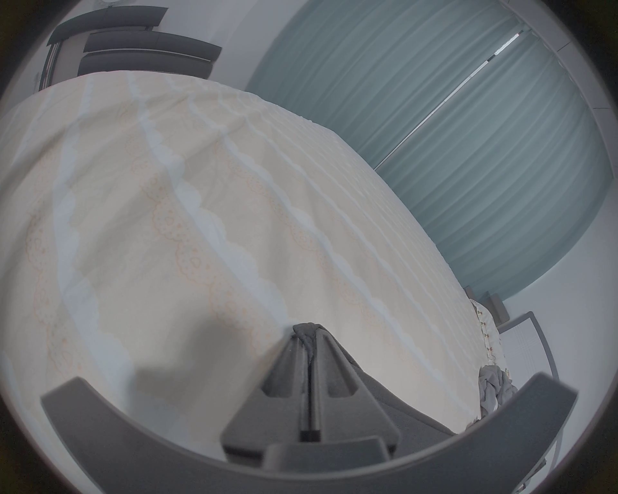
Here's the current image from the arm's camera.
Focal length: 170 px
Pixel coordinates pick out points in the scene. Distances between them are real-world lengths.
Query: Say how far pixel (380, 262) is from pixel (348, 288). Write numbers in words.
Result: nine centimetres
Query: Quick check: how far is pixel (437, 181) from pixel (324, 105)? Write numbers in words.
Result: one hundred seven centimetres
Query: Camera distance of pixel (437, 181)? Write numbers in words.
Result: ninety-seven centimetres
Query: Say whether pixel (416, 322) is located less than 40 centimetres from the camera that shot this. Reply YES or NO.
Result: YES
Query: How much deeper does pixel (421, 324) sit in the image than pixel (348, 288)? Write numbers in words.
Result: five centimetres
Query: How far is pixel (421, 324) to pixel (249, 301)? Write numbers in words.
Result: twenty-two centimetres
